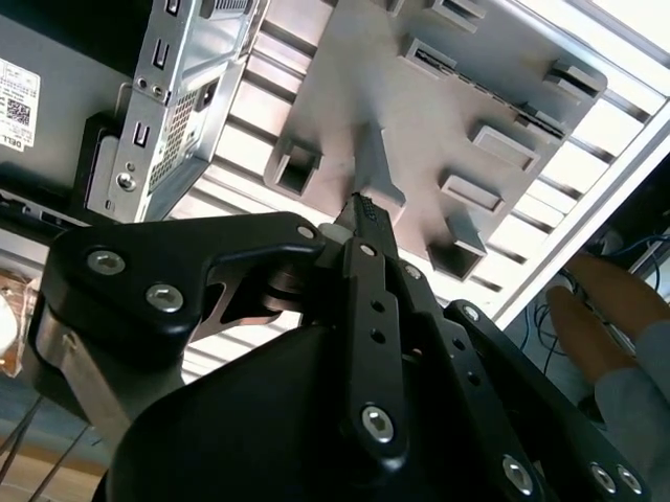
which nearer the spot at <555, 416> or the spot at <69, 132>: The spot at <555, 416>.
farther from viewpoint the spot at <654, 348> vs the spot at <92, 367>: The spot at <654, 348>.
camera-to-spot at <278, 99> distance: 13.5 inches.
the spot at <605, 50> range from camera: 12.4 inches.
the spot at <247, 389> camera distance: 2.8 inches.
